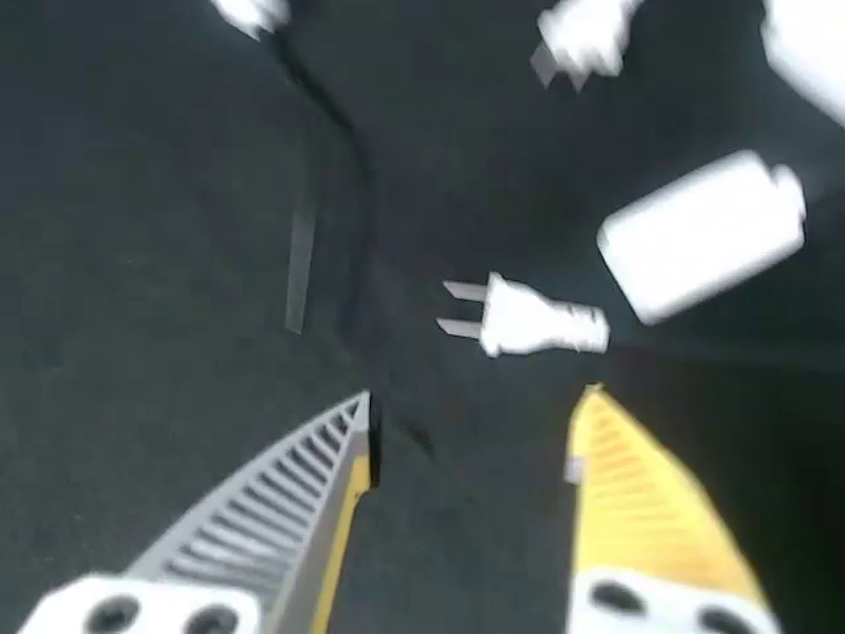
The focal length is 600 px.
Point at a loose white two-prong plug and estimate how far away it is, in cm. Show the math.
Position in the image: (536, 320)
Edge pixels: (511, 353), (534, 289)
Size in pixels = sqrt((534 - 511)**2 + (353 - 289)**2) = 68 px
Physical size ~ 2.3 cm
Distance = focal length * physical size / size in pixels = 600 * 2.3 / 68 = 20.3 cm
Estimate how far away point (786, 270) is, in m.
0.186
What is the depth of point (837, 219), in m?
0.184
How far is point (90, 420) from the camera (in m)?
0.236
